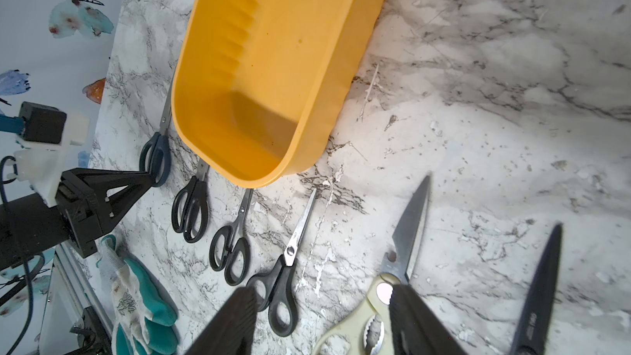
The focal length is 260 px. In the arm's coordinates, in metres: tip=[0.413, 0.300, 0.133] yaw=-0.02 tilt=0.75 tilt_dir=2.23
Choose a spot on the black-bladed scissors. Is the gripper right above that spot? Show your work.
Black-bladed scissors: pixel (275, 280)
Spot straight below the gripper: (395, 241)
Error right in the picture ≈ -0.116 m
Error up in the picture ≈ -0.047 m
Picture right, in the arm's axes = (cos(yaw), sin(yaw)) = (cos(-0.02), sin(-0.02)) = (1.000, -0.020)
Picture up, in the arm's axes = (-sin(yaw), cos(yaw)) = (0.020, 1.000)
Move = error right · picture right + error up · picture up = -0.116 · (1.000, -0.020) + (-0.047) · (0.020, 1.000) = (-0.117, -0.045) m
Goal = tip + move = (0.413, 0.300) + (-0.117, -0.045) = (0.296, 0.255) m
Length of the move = √((-0.117)² + (-0.045)²) = 0.125 m
Lined up (within 0.02 m)? 0.125 ≥ 0.02, so no
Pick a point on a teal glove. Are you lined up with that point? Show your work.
Teal glove: pixel (144, 338)
Spot straight below the gripper: (395, 241)
Error right in the picture ≈ -0.324 m
Error up in the picture ≈ -0.150 m
Picture right, in the arm's axes = (cos(yaw), sin(yaw)) = (cos(-0.02), sin(-0.02)) = (1.000, -0.020)
Picture up, in the arm's axes = (-sin(yaw), cos(yaw)) = (0.020, 1.000)
Move = error right · picture right + error up · picture up = -0.324 · (1.000, -0.020) + (-0.150) · (0.020, 1.000) = (-0.327, -0.144) m
Goal = tip + move = (0.413, 0.300) + (-0.327, -0.144) = (0.086, 0.156) m
Length of the move = √((-0.327)² + (-0.144)²) = 0.357 m
Lined up (within 0.02 m)? 0.357 ≥ 0.02, so no
